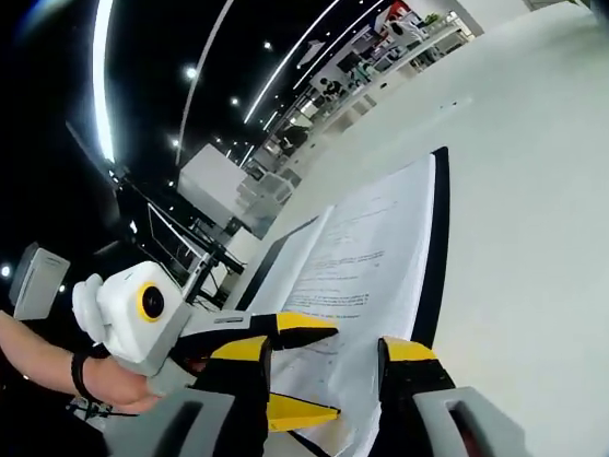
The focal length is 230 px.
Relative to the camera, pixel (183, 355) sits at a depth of 5.8 in.
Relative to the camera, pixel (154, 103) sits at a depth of 99.6 in.
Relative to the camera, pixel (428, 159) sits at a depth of 9.3 in.
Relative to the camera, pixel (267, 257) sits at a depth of 22.8 in.
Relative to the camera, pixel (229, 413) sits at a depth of 1.8 in.
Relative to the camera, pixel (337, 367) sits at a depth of 5.5 in.
